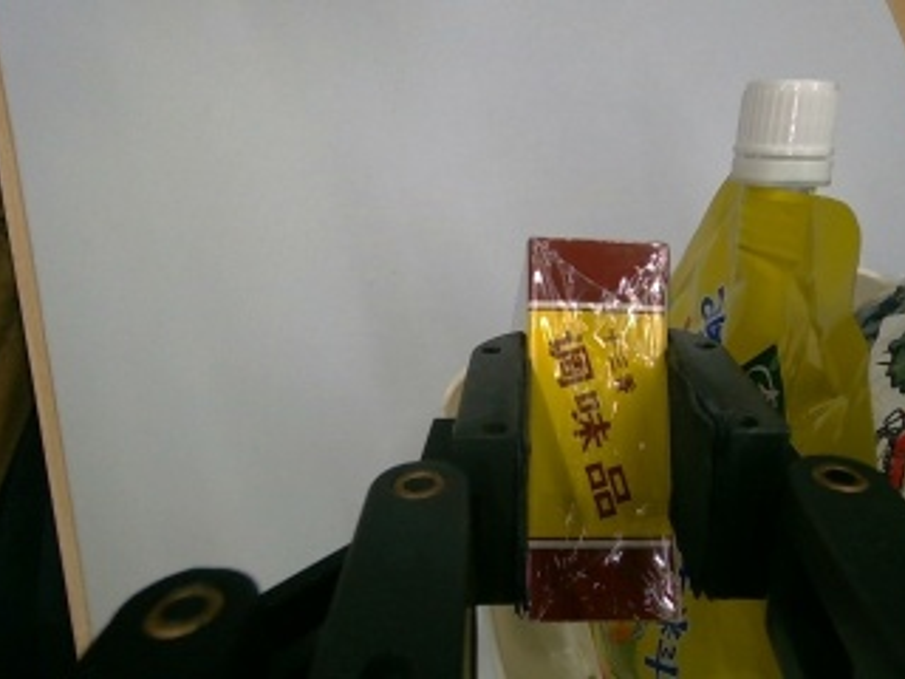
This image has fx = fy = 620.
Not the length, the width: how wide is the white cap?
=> 1.9 centimeters
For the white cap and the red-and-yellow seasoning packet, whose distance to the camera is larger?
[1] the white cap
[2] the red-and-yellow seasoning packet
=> 1
